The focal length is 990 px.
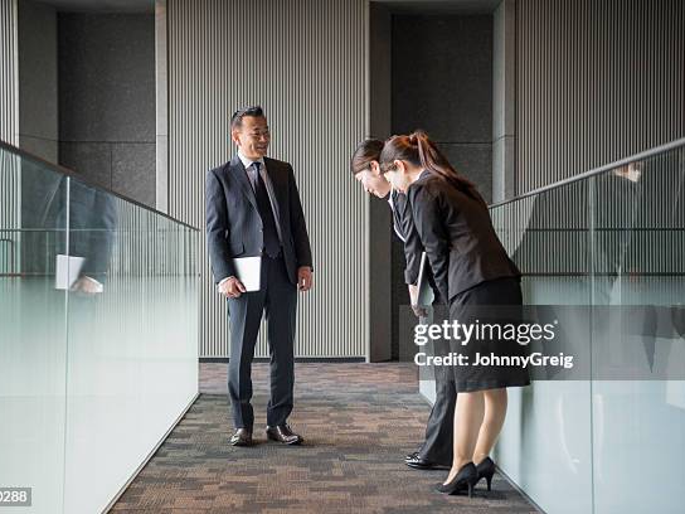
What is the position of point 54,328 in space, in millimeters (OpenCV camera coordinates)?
(-662, 164, 2271)

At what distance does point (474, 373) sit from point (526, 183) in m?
5.61

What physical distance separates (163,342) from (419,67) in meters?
5.28

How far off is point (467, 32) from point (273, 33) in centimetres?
178

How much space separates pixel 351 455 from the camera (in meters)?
3.99

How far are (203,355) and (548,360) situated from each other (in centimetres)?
586

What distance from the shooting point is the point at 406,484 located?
3439mm

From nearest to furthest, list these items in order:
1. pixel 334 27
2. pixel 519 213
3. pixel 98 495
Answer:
pixel 98 495 → pixel 519 213 → pixel 334 27

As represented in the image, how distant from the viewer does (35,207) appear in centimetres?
209

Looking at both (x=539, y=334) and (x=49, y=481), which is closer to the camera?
(x=49, y=481)

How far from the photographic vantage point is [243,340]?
13.7 feet

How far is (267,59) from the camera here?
27.8 feet

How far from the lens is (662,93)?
28.0ft

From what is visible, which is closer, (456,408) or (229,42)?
(456,408)

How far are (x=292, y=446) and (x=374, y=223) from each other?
4.56 m

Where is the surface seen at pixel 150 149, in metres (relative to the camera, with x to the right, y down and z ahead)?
(-1.74, -0.97, 8.94)

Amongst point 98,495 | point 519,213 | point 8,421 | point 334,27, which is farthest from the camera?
point 334,27

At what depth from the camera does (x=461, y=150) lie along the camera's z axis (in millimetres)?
8921

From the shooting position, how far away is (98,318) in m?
2.83

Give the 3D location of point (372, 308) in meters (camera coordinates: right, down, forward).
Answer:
(0.25, 0.44, 8.52)

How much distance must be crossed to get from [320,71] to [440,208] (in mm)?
5578

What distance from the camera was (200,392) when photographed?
618 centimetres

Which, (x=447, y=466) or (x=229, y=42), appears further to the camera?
(x=229, y=42)
